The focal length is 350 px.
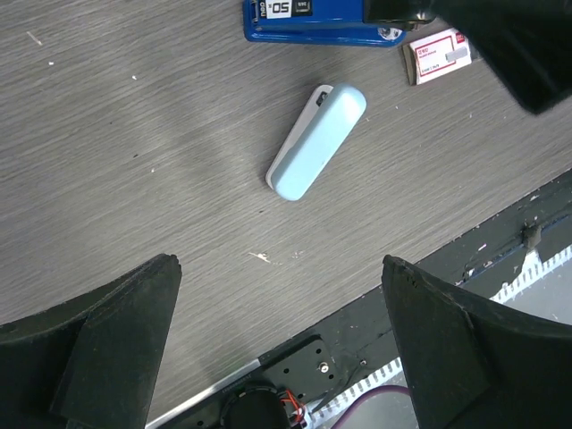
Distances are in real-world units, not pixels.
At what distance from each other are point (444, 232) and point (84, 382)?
0.399m

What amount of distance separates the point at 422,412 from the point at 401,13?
10.55 inches

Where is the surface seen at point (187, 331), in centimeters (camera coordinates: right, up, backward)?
(-9.5, -10.9, -33.4)

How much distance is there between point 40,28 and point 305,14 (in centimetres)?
18.9

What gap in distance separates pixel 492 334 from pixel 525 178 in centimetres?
43.9

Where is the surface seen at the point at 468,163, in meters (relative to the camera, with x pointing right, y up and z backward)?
(0.204, 0.060, -0.391)

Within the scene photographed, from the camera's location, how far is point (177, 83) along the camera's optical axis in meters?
0.280

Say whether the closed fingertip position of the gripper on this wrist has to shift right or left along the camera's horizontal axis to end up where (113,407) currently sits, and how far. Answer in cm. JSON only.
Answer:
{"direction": "left", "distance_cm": 4.2}

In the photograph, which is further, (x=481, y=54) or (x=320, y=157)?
(x=320, y=157)

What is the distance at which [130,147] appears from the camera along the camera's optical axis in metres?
0.281

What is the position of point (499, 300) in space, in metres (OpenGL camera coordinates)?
(0.281, -0.111, -0.459)

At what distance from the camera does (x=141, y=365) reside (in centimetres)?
10.9

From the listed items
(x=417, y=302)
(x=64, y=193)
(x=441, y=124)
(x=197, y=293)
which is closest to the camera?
(x=417, y=302)

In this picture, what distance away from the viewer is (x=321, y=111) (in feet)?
0.890

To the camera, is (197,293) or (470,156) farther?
(470,156)

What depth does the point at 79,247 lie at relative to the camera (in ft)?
0.939

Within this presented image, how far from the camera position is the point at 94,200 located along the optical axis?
28.2 centimetres

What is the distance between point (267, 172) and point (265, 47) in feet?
0.346

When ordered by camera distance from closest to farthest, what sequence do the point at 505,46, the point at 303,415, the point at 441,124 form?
the point at 505,46, the point at 441,124, the point at 303,415

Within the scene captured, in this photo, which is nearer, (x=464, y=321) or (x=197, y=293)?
(x=464, y=321)

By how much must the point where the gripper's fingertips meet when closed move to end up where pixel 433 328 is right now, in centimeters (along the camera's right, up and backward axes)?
(4.5, -1.3, 5.1)

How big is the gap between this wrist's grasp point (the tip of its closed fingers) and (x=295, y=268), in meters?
0.208

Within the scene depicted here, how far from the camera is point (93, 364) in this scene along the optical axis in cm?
8.2

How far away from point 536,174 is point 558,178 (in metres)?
0.038

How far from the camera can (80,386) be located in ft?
0.250

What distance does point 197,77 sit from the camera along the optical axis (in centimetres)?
28.4

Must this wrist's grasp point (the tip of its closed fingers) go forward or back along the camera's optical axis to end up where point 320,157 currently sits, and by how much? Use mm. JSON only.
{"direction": "forward", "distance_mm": 132}
